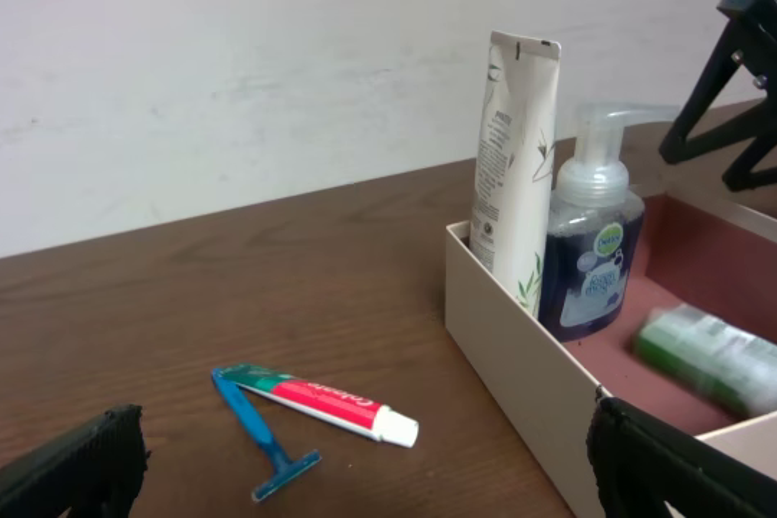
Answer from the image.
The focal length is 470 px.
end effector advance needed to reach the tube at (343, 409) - 15.0 cm.
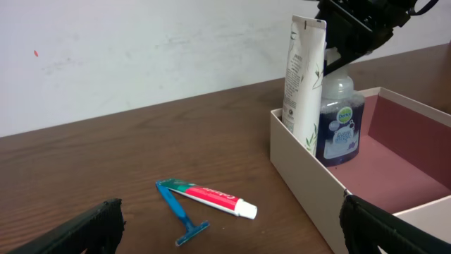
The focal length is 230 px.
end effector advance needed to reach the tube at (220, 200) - 15.0 cm.
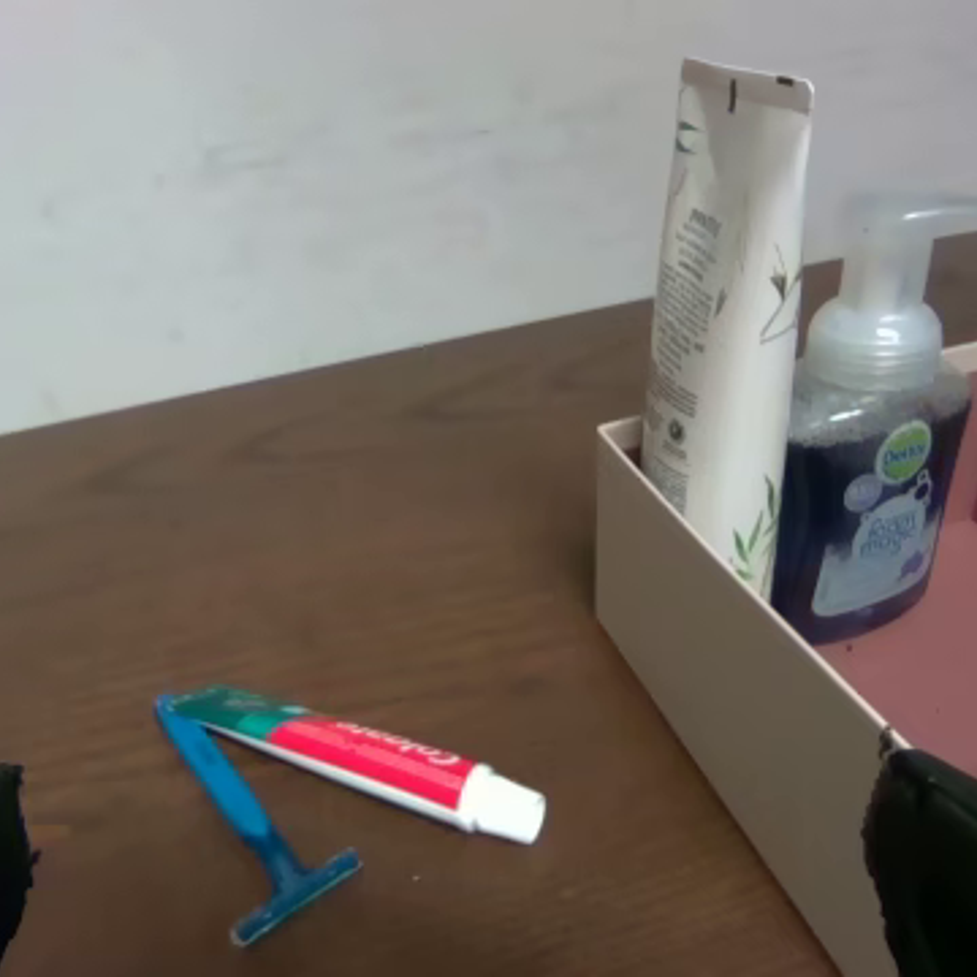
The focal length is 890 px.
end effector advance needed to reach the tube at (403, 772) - 15.0 cm.
